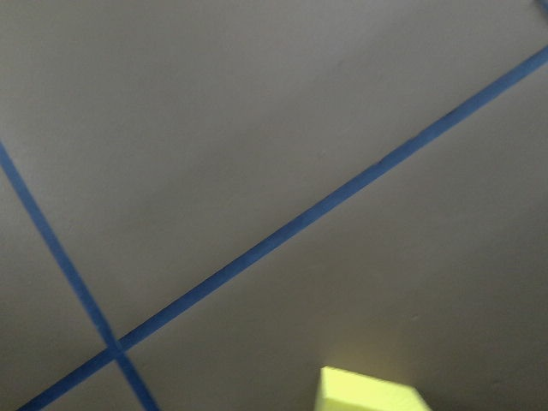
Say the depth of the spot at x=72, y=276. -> 11.7 inches
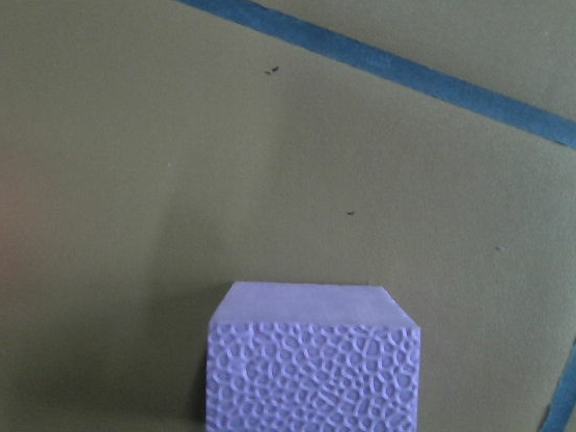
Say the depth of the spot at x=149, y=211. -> 7.6 inches
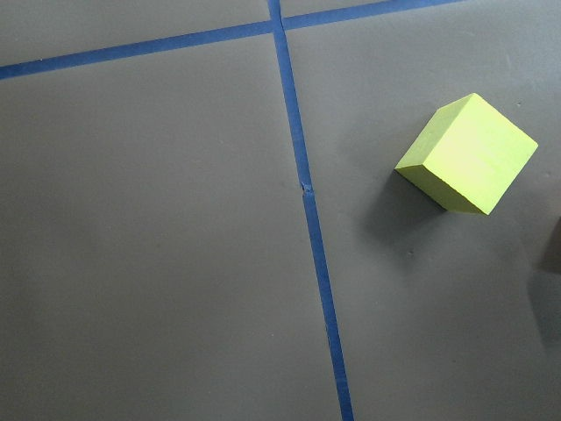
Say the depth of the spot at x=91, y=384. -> 13.1 inches
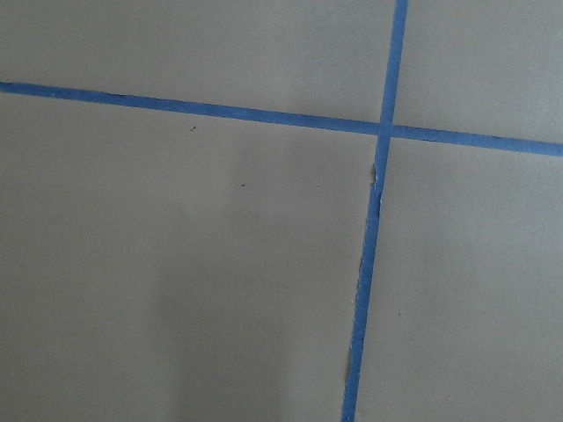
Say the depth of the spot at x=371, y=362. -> 12.7 inches
